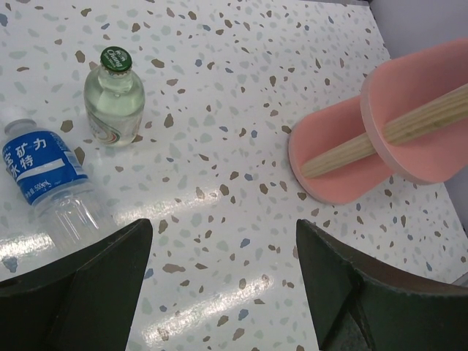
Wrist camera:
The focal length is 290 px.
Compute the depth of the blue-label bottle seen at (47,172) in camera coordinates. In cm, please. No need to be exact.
It's about 31 cm away.
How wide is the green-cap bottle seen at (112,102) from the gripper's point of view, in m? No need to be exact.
0.06 m, roughly.
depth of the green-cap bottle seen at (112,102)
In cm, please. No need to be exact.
It's about 29 cm away.
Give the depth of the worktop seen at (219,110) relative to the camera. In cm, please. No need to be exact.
Looks like 49 cm.
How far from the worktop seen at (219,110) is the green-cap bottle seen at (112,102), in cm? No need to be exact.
Somewhere around 22 cm.
